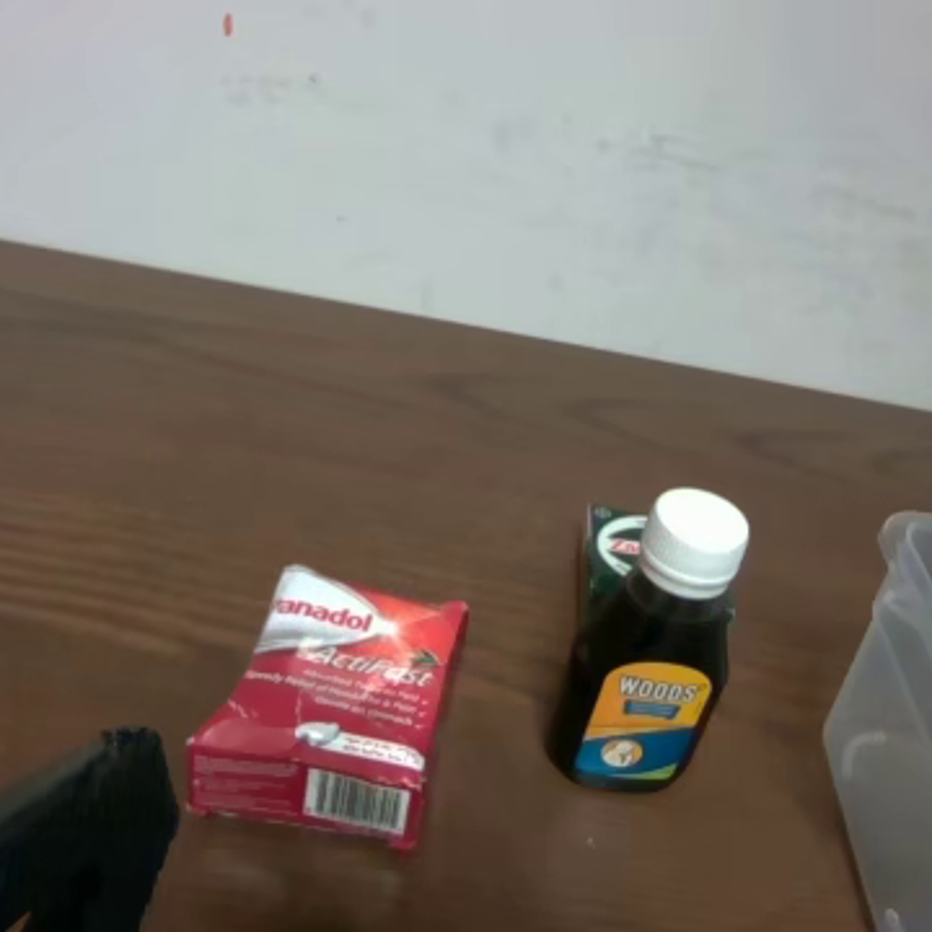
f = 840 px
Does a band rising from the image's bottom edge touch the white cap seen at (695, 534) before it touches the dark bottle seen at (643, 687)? No.
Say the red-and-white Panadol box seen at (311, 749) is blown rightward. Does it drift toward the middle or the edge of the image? The middle.
